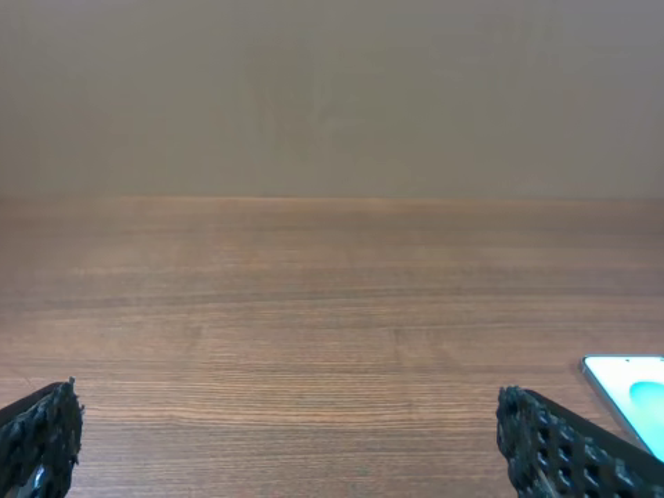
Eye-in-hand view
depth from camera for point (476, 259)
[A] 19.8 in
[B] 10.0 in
[A] 19.8 in
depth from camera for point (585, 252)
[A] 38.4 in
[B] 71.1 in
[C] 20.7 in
[C] 20.7 in
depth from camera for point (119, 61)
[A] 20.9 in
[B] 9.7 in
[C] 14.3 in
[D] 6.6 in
[A] 20.9 in
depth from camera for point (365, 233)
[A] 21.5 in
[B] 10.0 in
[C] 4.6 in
[A] 21.5 in
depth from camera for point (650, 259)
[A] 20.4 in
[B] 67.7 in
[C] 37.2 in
[A] 20.4 in
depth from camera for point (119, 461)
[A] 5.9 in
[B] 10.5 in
[B] 10.5 in
